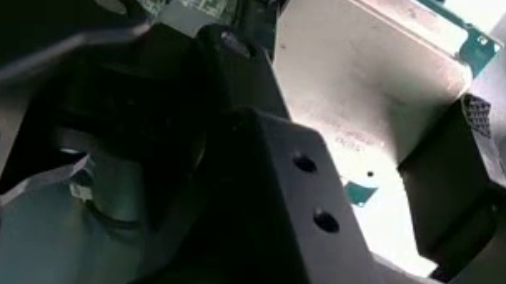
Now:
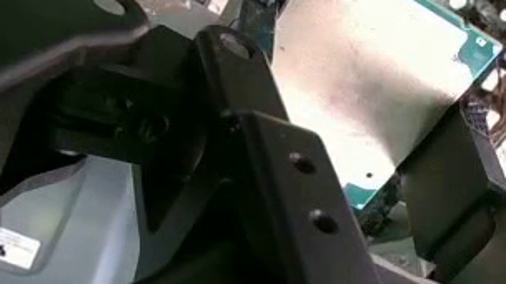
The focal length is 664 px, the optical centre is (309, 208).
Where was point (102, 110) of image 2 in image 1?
on the gripper
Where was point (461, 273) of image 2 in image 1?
on the gripper
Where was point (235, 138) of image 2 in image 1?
on the gripper
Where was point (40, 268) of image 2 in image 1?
out of view
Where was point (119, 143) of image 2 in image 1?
on the gripper
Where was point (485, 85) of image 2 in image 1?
hidden
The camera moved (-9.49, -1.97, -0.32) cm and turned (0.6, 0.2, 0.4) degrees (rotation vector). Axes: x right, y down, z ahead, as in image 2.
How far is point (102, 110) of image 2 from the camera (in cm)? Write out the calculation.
Same point in image 1: it moves with the camera, so can't triangulate
Estimated depth ~ 10.7 cm
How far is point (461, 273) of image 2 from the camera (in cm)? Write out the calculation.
Same point in image 1: it moves with the camera, so can't triangulate
Estimated depth ~ 12.7 cm
